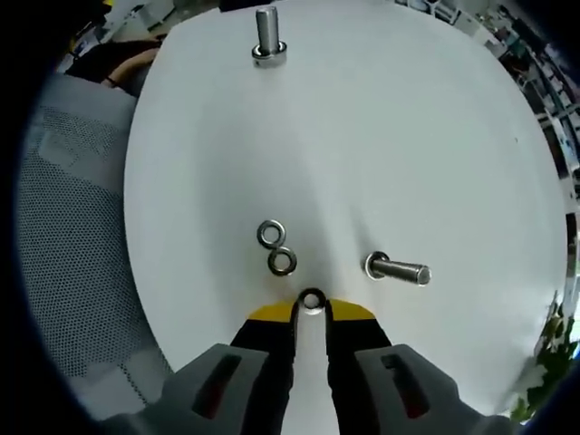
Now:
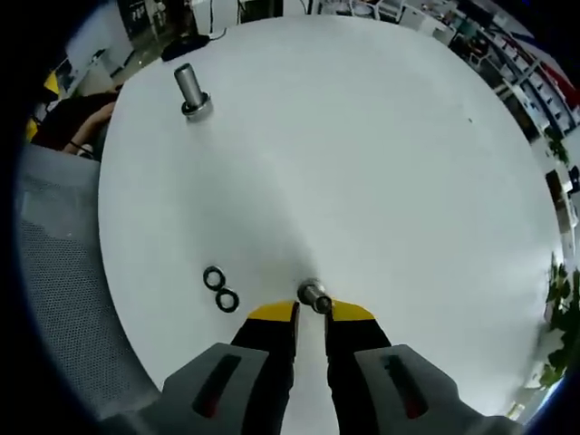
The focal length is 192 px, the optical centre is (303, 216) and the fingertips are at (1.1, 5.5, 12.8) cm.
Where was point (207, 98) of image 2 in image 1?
[282, 47]
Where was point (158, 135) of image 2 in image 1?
[216, 75]
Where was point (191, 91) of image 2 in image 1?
[269, 36]
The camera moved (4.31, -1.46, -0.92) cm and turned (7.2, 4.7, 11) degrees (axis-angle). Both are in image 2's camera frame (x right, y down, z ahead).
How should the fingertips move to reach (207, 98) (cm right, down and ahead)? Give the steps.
Match in image 1: (282, 47)
Lens distortion: too large to triangulate
Estimated depth ≈ 16.0 cm
Right of the camera ≈ -10.5 cm
Down from the camera ≈ -12.8 cm
Offset = (right, down, depth) − fingertips = (-10.5, -12.8, 16.0) − (1.1, 5.5, 12.8) = (-11.6, -18.3, 3.2) cm
Between the fingers? no
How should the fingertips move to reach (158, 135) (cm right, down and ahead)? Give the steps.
Match in image 1: (216, 75)
Lens distortion: too large to triangulate
Estimated depth ≈ 16.5 cm
Right of the camera ≈ -17.4 cm
Down from the camera ≈ -9.7 cm
Offset = (right, down, depth) − fingertips = (-17.4, -9.7, 16.5) − (1.1, 5.5, 12.8) = (-18.5, -15.2, 3.7) cm
Between the fingers? no
